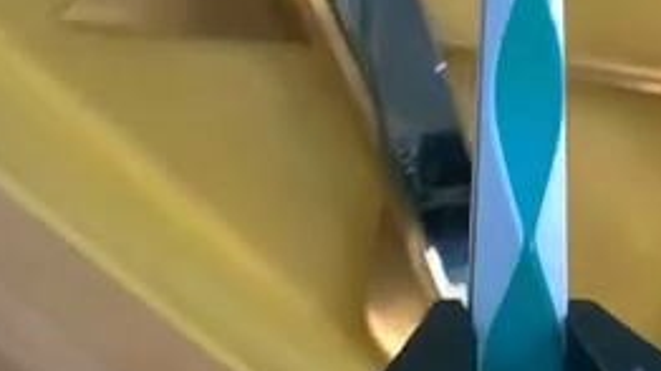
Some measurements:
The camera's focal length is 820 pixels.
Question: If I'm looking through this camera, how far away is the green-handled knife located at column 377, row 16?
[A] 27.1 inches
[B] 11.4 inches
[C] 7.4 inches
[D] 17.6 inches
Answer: C

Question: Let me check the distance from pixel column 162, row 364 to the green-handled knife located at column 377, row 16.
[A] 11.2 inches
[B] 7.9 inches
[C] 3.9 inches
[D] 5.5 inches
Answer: C

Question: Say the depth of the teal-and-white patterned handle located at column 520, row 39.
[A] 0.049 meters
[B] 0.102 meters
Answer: B

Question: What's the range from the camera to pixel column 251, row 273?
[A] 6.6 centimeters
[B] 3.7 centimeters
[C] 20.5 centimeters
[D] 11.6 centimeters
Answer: C

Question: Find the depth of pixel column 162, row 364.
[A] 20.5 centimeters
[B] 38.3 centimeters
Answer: A

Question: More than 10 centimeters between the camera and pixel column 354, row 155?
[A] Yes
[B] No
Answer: A

